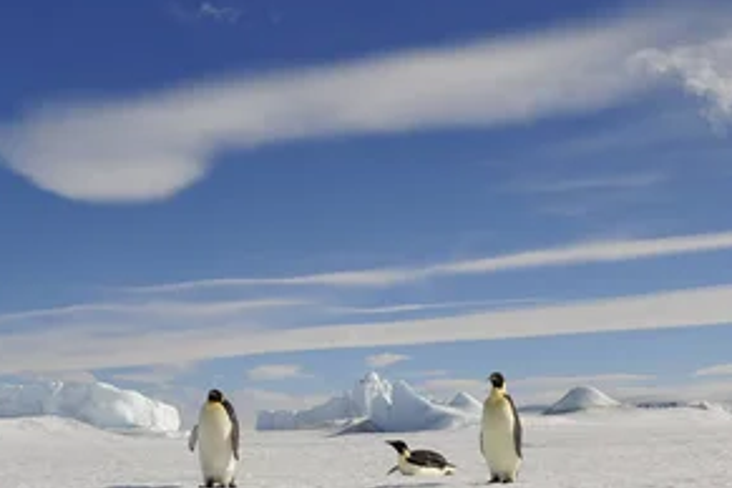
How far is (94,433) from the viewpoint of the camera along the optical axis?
47.8 meters

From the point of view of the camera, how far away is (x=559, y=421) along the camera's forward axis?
2372 inches

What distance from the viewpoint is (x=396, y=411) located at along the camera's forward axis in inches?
2721

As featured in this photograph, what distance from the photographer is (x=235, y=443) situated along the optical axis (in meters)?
16.2

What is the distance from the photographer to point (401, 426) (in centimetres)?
6735

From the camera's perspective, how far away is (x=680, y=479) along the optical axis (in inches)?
617

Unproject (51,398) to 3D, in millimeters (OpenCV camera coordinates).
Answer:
(-18801, 9321, 63694)

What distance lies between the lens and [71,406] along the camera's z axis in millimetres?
63152

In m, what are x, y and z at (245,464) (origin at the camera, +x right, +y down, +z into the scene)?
(-2.80, 5.07, 24.98)

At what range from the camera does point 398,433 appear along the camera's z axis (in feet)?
204

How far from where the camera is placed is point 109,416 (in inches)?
2480

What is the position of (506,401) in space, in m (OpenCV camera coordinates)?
(2.06, 2.34, 16.51)
